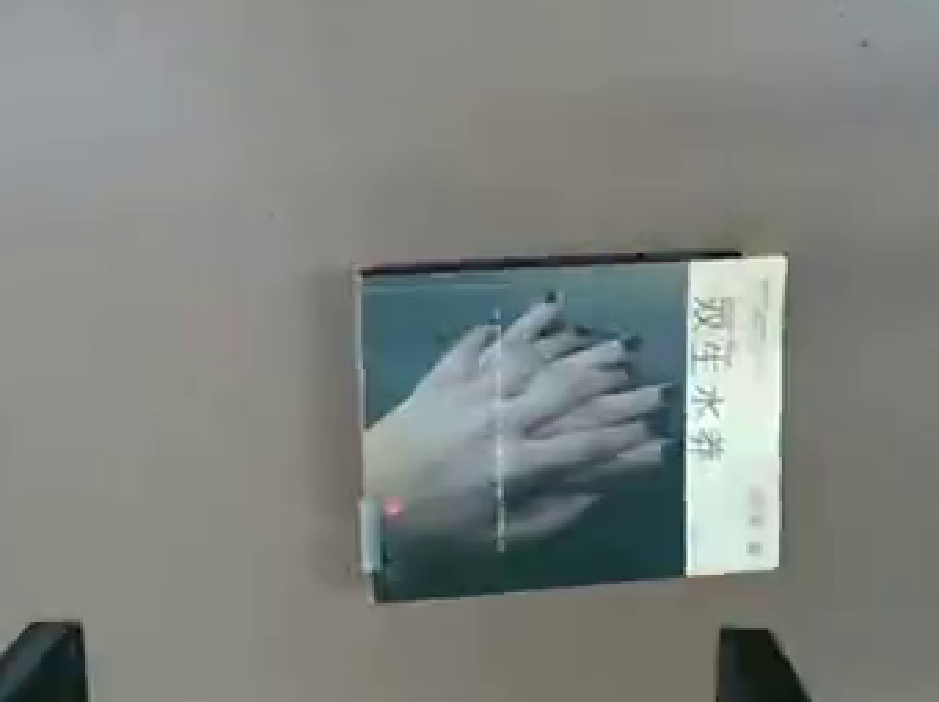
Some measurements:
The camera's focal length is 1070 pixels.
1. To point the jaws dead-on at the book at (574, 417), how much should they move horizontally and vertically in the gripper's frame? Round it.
The gripper should go 6 centimetres right and 6 centimetres down.
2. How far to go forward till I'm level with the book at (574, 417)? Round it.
Something like 37 centimetres.
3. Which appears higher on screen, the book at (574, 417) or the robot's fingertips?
The book at (574, 417) is higher in the picture.
